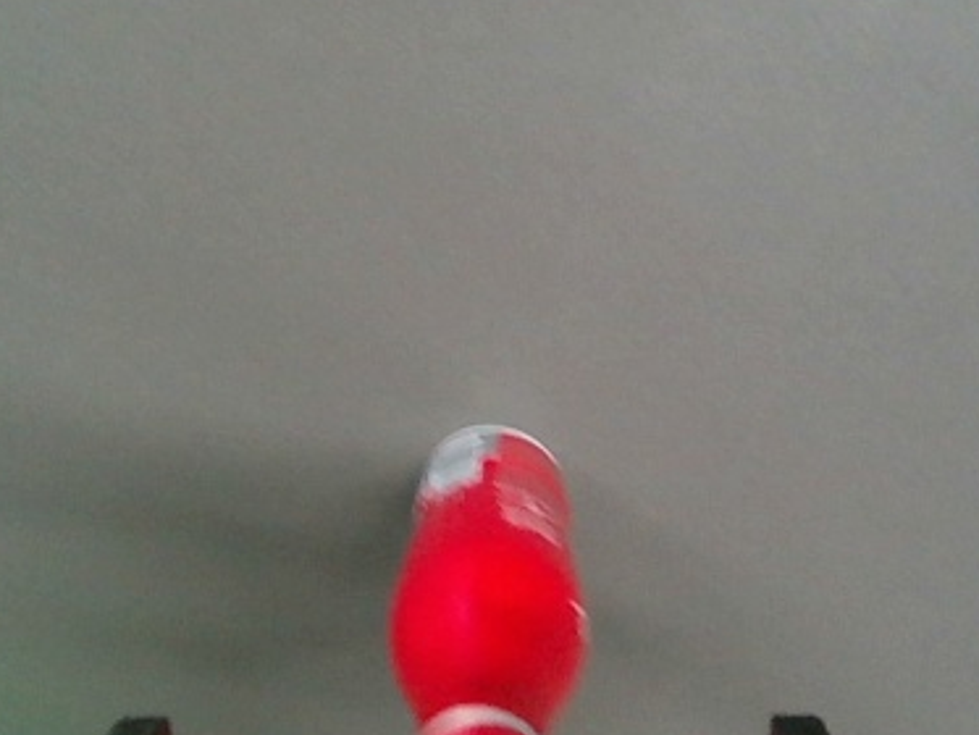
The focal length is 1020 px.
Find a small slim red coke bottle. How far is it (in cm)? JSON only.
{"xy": [492, 620], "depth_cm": 22.1}
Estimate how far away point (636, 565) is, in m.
0.382
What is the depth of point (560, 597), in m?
0.235
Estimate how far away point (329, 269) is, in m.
0.352
